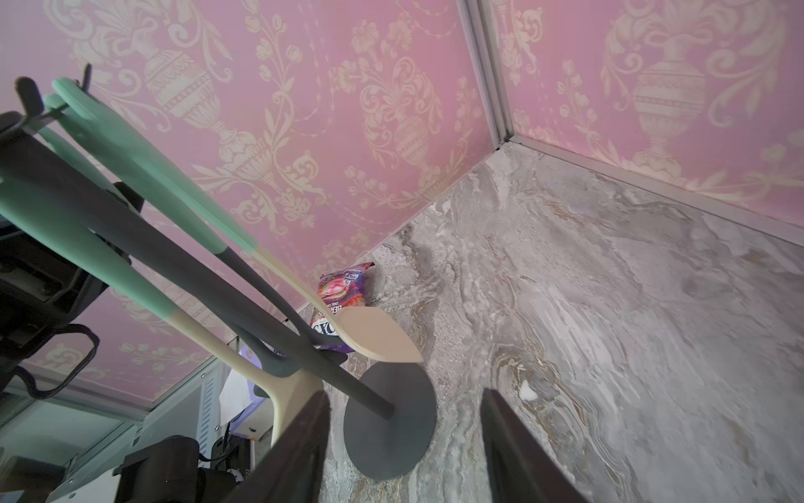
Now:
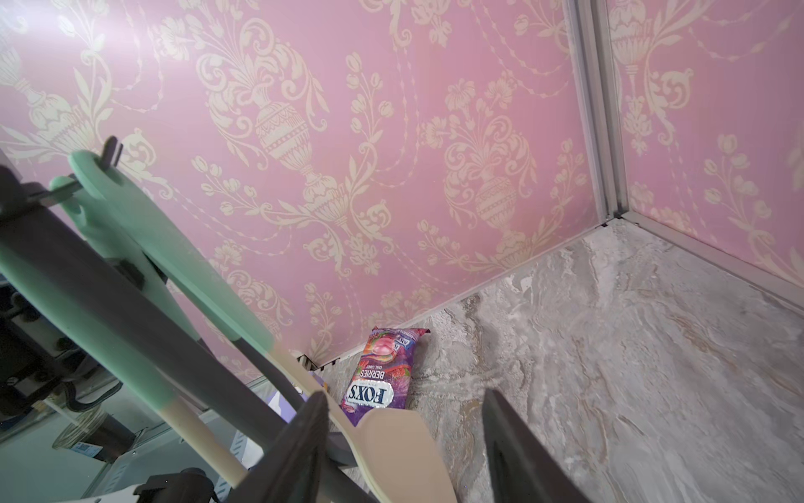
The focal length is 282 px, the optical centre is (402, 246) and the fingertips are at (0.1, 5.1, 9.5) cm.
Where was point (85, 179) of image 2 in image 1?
[73, 101]
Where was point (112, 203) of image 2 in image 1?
[104, 122]
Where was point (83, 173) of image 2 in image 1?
[70, 96]
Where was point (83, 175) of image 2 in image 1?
[71, 97]
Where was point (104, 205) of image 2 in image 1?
[97, 125]
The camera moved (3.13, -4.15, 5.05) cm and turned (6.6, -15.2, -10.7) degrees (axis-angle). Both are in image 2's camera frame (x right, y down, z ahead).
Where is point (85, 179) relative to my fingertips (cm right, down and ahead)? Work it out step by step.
Match in image 1: (73, 101)
Lens distortion: small
Corrected for the turn = (73, 101) rotated by (-6.6, 15.2, 10.7) degrees = (241, 126)
Parallax in x = 241 − 85 = 156 px
Pixels from centre = 241 − 402 = -161 px
Depth = (focal length × move right − pixels from centre × move ahead) / parallax = (282 × 3.13 − (-161) × 5.05) / 156 = (882.66 − (-813.05)) / 156 = 1695.71 / 156 = 10.9 cm
Right of the camera ≈ -12.3 cm
Down from the camera ≈ -2.4 cm
Offset = (right, down, depth) − fingertips = (-12.3, -2.4, 10.9) − (0.1, 5.1, 9.5) = (-12.4, -7.5, 1.4) cm
Would the fingertips close on that exact spot? no
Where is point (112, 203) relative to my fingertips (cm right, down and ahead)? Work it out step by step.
Match in image 1: (104, 122)
Lens distortion: small
Corrected for the turn = (104, 122) rotated by (-6.6, 15.2, 10.7) degrees = (256, 143)
Parallax in x = 256 − 112 = 144 px
Pixels from centre = 256 − 402 = -146 px
Depth = (focal length × move right − pixels from centre × move ahead) / parallax = (282 × 3.13 − (-146) × 5.05) / 144 = (882.66 − (-737.3)) / 144 = 1619.96 / 144 = 11.2 cm
Right of the camera = (x − centre x) × depth / focal length = (112 − 402) × 11.2 / 282 = -11.5 cm
Down from the camera = (y − centre y) × depth / focal length = (203 − 246) × 11.2 / 282 = -1.7 cm
Offset = (right, down, depth) − fingertips = (-11.5, -1.7, 11.2) − (0.1, 5.1, 9.5) = (-11.6, -6.8, 1.7) cm
Would the fingertips close on that exact spot? no
